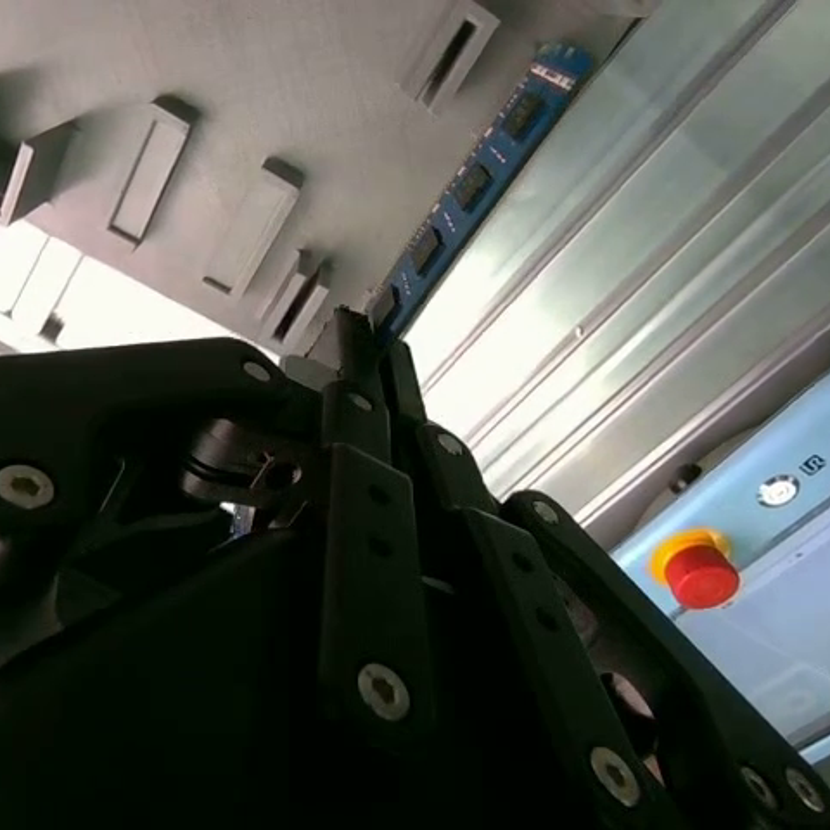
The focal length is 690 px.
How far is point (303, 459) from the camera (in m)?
0.109
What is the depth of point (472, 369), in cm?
32.0
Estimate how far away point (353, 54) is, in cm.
24.9
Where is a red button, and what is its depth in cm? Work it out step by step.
Pixel: (702, 578)
Opposite edges: (688, 548), (717, 605)
Size in pixels = √((717 − 688)² + (605 − 548)²) = 64 px
Physical size ≈ 2.9 cm
Distance = focal length × physical size ÷ size in pixels = 690 × 2.9 ÷ 64 = 31.3 cm
